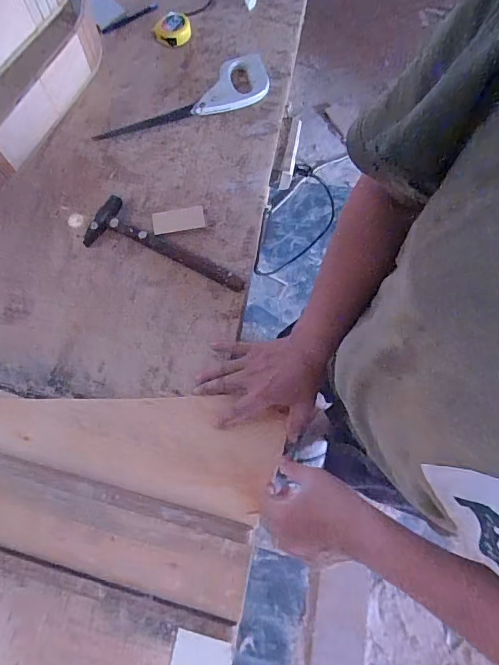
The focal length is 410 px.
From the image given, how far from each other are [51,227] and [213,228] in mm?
284

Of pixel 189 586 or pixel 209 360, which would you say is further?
pixel 209 360

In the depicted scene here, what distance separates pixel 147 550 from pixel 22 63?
82.9 centimetres

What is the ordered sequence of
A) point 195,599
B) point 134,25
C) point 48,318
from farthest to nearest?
point 134,25 → point 48,318 → point 195,599

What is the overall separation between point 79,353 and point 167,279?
18.2 cm

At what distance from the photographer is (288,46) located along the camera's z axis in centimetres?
77.4

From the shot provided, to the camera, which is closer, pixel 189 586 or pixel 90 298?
pixel 189 586

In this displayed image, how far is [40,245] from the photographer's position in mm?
665

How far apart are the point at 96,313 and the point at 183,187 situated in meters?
0.268

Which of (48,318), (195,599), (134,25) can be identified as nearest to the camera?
(195,599)

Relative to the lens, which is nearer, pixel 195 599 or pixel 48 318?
pixel 195 599

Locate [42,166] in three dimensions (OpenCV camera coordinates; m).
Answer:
(-0.385, -0.309, 0.698)

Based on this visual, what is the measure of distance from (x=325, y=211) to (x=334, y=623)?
1260 mm

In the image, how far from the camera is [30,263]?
2.165 feet

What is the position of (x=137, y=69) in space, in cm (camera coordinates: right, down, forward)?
(-22.5, -52.9, 75.2)

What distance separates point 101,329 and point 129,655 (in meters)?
0.422

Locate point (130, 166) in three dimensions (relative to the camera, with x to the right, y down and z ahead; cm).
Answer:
(-21.7, -30.3, 69.9)

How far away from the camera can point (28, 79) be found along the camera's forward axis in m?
0.696

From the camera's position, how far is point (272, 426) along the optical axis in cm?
59.0

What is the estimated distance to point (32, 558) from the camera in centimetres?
53.5

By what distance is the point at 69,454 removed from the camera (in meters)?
0.575

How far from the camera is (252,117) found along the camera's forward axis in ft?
2.418

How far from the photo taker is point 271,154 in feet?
2.402
